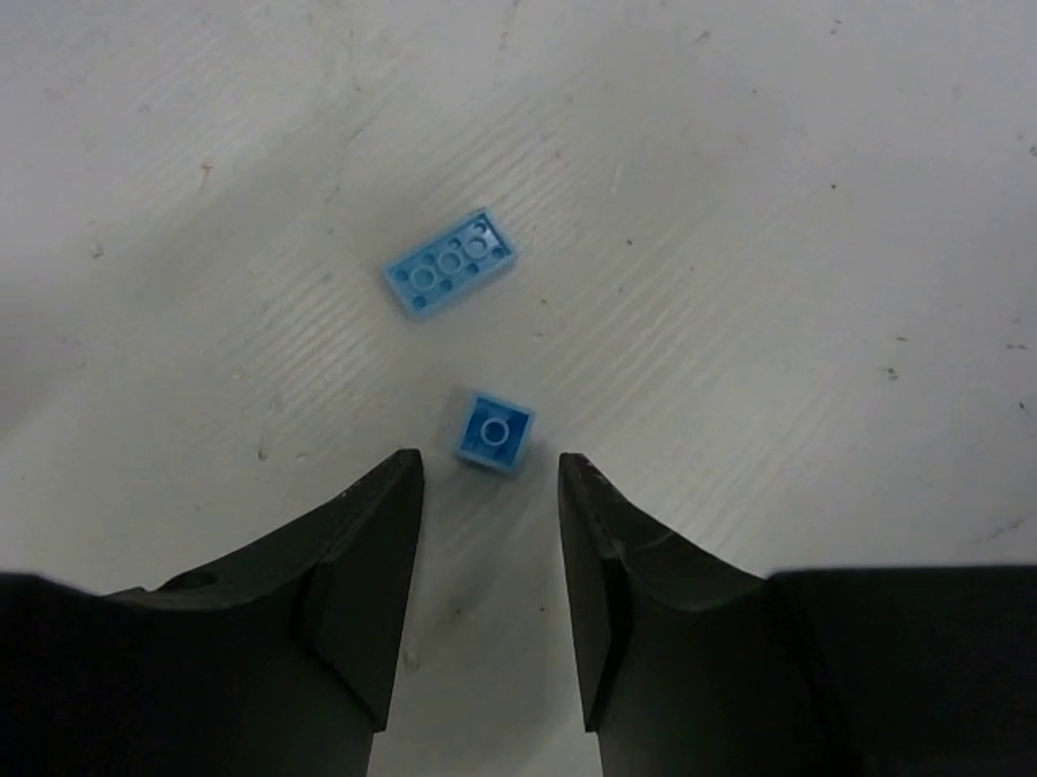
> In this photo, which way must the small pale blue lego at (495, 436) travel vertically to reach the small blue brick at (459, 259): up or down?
up
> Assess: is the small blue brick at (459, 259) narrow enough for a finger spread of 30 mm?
yes
